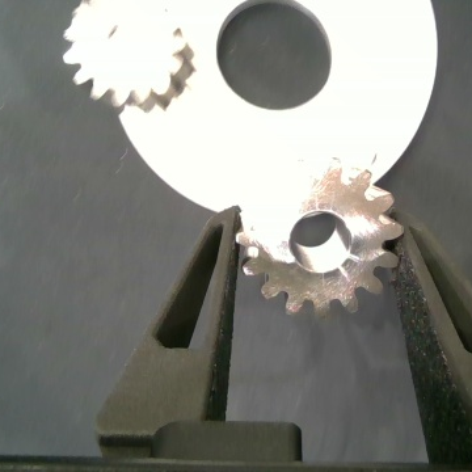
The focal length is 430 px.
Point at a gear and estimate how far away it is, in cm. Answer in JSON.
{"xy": [319, 273], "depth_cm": 10.9}
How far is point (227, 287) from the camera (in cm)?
9.2
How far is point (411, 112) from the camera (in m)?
0.187
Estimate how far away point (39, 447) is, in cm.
19.5
